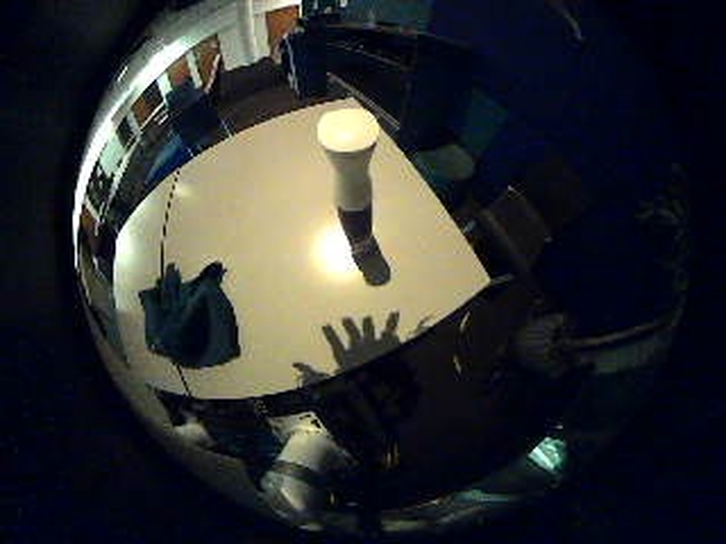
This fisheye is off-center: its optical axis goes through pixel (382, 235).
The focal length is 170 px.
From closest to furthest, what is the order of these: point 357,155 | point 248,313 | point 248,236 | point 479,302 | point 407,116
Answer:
point 357,155, point 248,313, point 248,236, point 407,116, point 479,302

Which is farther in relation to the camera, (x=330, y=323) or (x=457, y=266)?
(x=457, y=266)

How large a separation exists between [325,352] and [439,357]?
43.07 inches

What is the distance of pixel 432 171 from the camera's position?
42.36 inches

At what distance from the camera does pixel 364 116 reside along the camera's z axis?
132 mm

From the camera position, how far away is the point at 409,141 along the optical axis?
1.199 meters

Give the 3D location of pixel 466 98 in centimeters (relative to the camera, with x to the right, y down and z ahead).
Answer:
(61.4, -97.9, 99.9)

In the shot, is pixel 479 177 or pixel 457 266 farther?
pixel 479 177

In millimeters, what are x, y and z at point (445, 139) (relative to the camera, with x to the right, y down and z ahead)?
(536, -781, 1340)

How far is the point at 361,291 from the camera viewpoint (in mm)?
302

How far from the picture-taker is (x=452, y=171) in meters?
1.105

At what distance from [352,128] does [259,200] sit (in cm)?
36.8

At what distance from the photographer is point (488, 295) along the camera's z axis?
3.909 ft

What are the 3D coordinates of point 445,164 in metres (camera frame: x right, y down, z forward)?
(0.433, -0.454, 1.125)

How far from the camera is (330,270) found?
0.312m

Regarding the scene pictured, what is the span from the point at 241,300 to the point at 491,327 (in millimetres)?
1539

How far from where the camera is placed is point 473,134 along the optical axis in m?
1.147

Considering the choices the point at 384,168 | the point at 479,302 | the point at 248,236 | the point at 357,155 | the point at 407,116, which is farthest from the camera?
the point at 479,302

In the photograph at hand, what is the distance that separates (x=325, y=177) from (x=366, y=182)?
0.274 meters

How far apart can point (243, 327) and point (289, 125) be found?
621 millimetres

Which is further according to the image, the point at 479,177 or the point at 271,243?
the point at 479,177

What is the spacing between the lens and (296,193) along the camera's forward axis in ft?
1.236

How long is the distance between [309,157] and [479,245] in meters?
1.334
